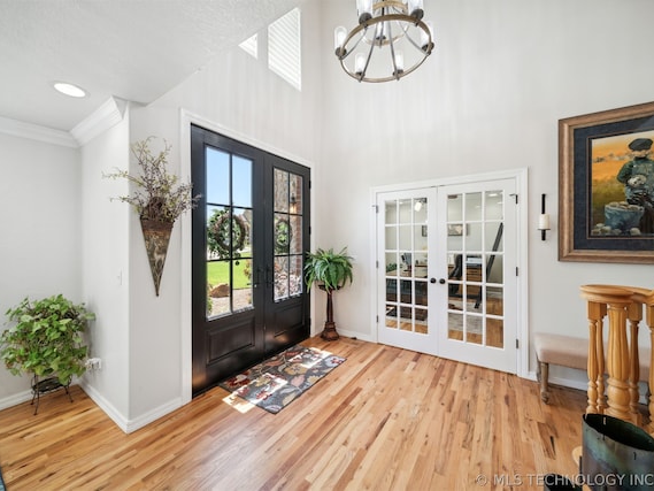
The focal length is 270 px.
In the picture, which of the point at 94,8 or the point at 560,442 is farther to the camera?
the point at 560,442

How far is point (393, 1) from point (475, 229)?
2.25 meters

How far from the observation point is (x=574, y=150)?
2.52m

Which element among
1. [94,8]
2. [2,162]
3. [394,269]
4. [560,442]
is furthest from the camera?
[394,269]

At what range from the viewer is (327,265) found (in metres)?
3.53

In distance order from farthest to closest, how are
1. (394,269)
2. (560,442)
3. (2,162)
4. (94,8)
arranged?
1. (394,269)
2. (2,162)
3. (560,442)
4. (94,8)

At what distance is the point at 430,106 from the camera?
3261mm

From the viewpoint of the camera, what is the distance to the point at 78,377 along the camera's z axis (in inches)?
101

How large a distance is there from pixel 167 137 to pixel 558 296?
3852mm

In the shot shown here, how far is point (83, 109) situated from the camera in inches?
84.0

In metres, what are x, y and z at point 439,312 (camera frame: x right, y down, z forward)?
(1.36, 0.80, 3.22)

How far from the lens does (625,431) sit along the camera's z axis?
1.12 m

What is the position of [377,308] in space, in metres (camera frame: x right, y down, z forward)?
(0.70, 0.87, 3.70)

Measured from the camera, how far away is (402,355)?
3.29 metres

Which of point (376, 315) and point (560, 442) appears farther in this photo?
point (376, 315)

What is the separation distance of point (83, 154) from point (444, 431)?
3942mm

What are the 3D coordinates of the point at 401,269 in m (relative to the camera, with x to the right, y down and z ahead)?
(0.98, 0.32, 3.51)

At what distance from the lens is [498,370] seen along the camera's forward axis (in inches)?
113

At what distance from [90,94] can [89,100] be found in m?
0.11

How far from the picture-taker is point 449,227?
314 cm

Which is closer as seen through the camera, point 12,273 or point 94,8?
point 94,8

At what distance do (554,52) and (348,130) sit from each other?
7.58ft

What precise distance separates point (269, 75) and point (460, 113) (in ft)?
7.48
